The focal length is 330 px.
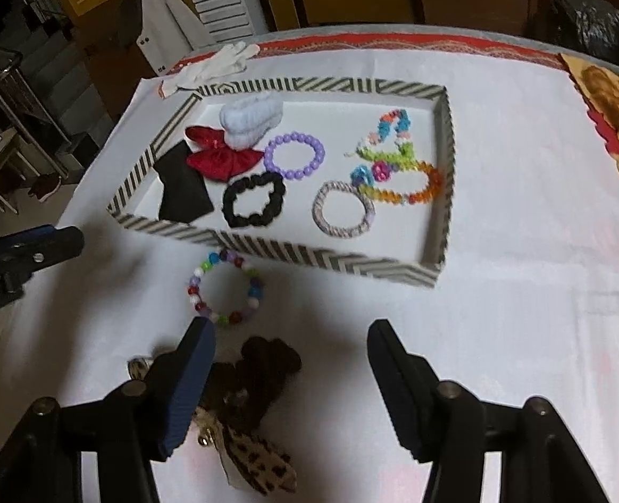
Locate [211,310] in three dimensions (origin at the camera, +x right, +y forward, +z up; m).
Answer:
(-0.080, 0.256, -0.049)

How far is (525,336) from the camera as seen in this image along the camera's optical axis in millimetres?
200

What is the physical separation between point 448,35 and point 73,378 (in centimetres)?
71.8

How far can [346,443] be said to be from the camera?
0.623 ft

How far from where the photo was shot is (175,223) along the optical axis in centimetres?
26.6

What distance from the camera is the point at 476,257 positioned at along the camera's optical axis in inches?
9.47

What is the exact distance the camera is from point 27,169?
1.903 meters

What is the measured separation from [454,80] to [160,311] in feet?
1.473

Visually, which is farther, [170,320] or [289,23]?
[289,23]

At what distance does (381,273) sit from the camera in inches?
9.16

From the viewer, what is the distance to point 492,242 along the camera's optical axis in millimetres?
244

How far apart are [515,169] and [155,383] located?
0.343 meters

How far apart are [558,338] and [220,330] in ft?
0.886

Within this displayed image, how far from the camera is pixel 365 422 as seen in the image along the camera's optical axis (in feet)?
0.641

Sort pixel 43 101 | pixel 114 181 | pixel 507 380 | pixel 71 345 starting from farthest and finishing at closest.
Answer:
pixel 43 101
pixel 114 181
pixel 71 345
pixel 507 380

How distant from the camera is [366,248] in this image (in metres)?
0.260

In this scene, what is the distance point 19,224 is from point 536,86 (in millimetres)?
2846

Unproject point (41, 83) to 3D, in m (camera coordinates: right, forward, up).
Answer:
(-2.161, 1.699, 1.360)

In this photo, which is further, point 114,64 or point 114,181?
point 114,64

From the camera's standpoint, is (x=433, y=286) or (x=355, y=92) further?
(x=355, y=92)

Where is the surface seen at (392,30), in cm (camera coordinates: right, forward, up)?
(15.7, 47.4, 39.5)

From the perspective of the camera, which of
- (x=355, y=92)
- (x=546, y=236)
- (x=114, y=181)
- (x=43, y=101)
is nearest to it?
(x=546, y=236)

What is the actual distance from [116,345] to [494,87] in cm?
53.8
